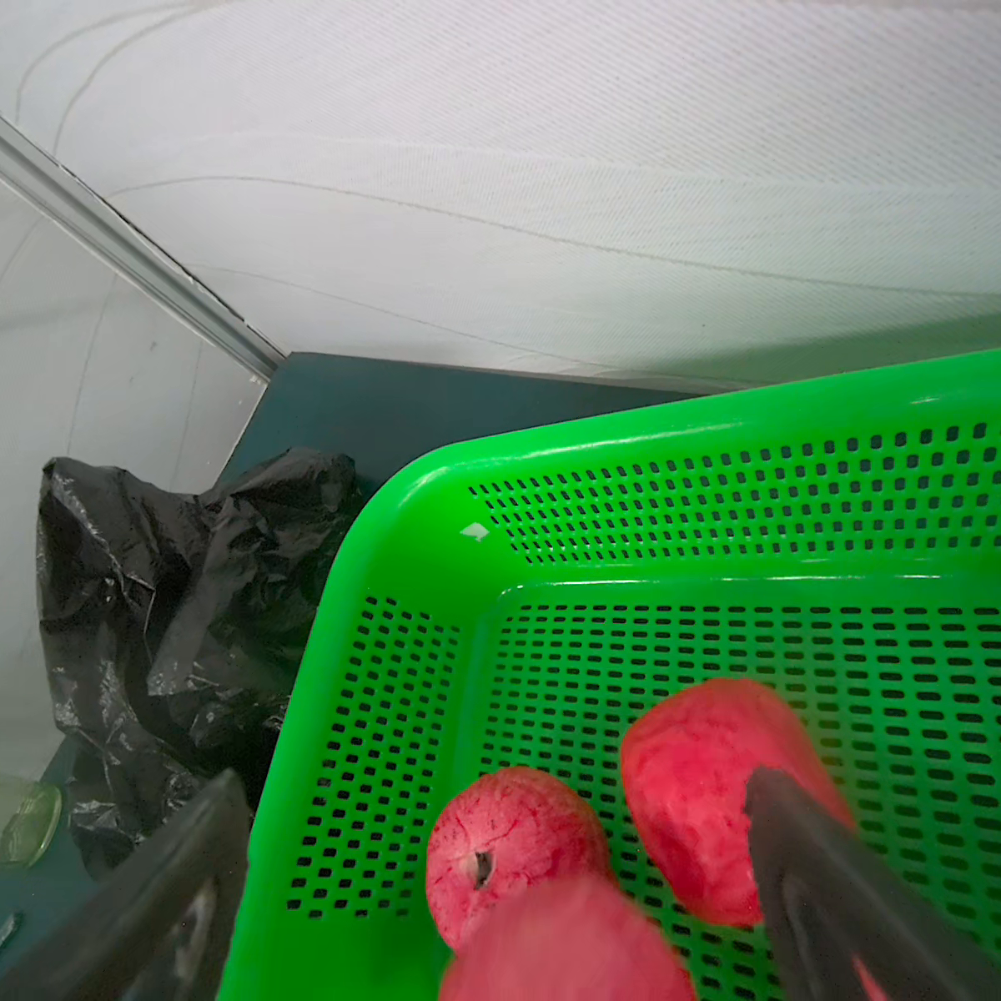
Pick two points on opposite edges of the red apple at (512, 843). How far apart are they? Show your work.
Real size ≈ 6.8 cm
Endpoints: (427, 883), (590, 808)
Size in the image = √((590 - 427)² + (883 - 808)²) = 179 px
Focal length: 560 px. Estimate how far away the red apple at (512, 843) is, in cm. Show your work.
Depth = focal length × real size / size in the image = 560 × 6.8 / 179 = 21.3 cm
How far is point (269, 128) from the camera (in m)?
0.319
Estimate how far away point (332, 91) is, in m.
0.279
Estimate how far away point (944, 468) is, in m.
0.198
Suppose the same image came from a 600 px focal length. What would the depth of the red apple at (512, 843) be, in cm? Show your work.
Depth = focal length × real size / size in the image = 600 × 6.8 / 179 = 22.8 cm
